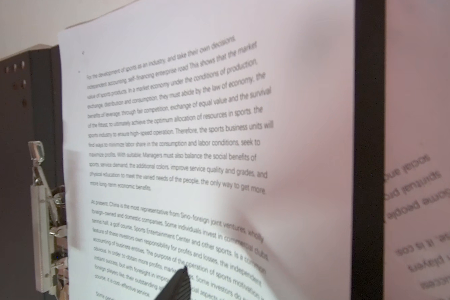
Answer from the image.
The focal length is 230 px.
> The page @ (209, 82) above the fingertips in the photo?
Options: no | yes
yes
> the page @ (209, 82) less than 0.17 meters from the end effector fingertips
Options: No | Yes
Yes
